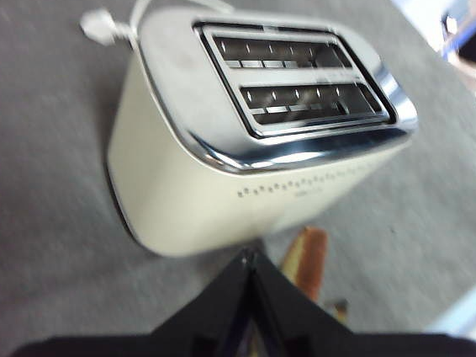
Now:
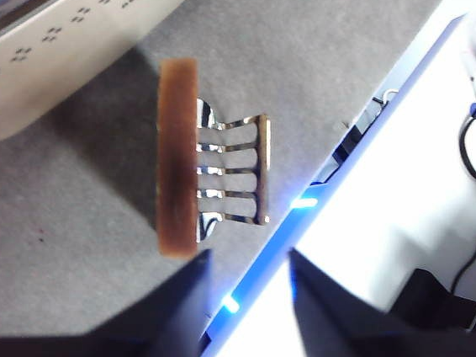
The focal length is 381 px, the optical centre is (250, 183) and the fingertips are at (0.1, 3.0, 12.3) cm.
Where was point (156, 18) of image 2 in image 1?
[291, 221]
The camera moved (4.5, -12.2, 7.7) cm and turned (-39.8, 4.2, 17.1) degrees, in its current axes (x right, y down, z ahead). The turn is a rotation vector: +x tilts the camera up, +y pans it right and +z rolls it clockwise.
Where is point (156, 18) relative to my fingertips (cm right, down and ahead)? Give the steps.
Match in image 1: (291, 221)
Lens distortion: small
With the camera's turn undone = (291, 221) rotated by (39.8, -4.2, -17.1) degrees = (233, -83)
Disparity in y = -83 - 18 = -101 px
Pixels from centre = -83 - 183 = -266 px
Depth = (focal length · move down - pixels from centre · move ahead) / disparity = (381 · (-12.2) - (-266) · 7.7) / (-101) = (-4648.2 - (-2048.2)) / (-101) = -2600 / (-101) = 25.7 cm
Right of the camera = (x - centre x) · depth / focal length = (156 - 250) · 25.7 / 381 = -6.3 cm
Down from the camera = (y - centre y) · depth / focal length = (18 - 183) · 25.7 / 381 = -11.1 cm
Offset = (right, down, depth) - fingertips = (-6.3, -11.1, 25.7) - (0.1, 3.0, 12.3) = (-6.4, -14.1, 13.4) cm
Between the fingers? no
